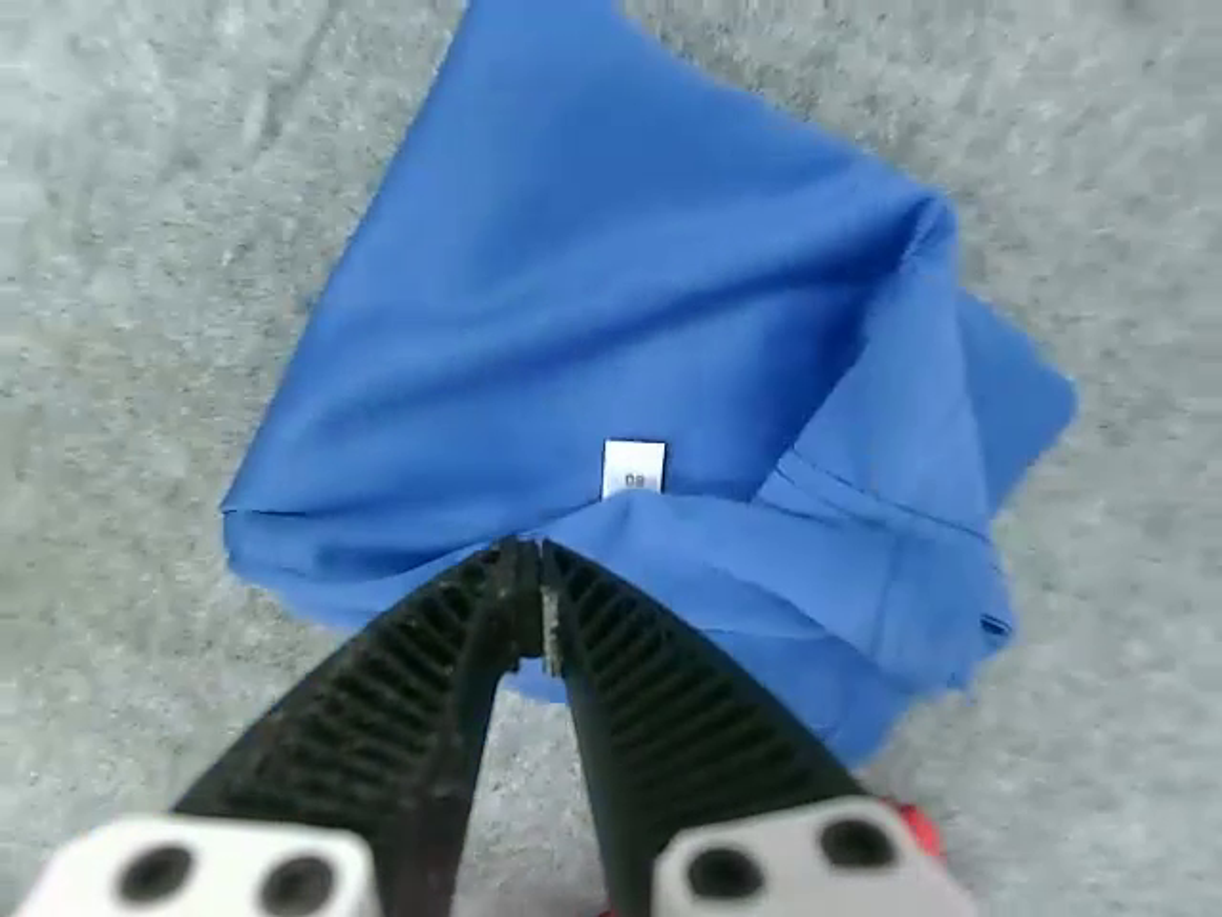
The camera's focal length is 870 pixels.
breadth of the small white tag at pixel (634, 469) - 0.016 m
